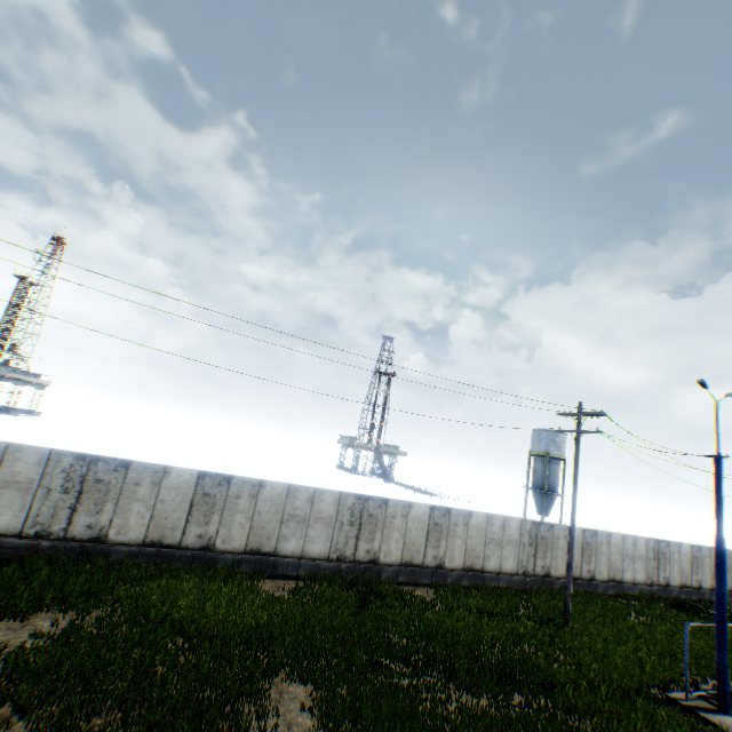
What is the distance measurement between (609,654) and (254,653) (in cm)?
1284

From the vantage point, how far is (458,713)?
8547 mm

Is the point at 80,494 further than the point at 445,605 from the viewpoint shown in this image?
No

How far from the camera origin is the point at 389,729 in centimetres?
802

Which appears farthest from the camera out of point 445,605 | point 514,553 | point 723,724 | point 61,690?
point 514,553

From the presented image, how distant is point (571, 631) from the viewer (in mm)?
14859

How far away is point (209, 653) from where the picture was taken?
29.6 feet

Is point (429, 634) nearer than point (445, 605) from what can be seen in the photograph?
Yes

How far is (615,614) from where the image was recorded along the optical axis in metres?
18.4

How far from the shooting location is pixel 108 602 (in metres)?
10.6

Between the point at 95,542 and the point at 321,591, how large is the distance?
8363 millimetres

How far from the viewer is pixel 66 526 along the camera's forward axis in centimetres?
1282

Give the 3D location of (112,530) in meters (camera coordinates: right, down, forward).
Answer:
(-9.21, 5.97, 13.30)

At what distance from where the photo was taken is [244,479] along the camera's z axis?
1526 centimetres

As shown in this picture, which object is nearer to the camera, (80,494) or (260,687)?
(260,687)

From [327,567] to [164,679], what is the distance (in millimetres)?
8919

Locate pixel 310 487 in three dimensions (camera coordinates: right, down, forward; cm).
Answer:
(-247, 541, 1627)

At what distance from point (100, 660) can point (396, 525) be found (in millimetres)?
12019

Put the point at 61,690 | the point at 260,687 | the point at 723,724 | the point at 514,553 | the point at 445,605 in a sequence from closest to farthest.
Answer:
the point at 61,690 → the point at 260,687 → the point at 723,724 → the point at 445,605 → the point at 514,553

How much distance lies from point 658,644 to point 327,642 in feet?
47.9

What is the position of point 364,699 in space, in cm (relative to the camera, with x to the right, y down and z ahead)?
(-4, 773, 848)

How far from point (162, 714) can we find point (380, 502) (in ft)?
37.3

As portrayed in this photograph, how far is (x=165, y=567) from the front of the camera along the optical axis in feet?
43.9
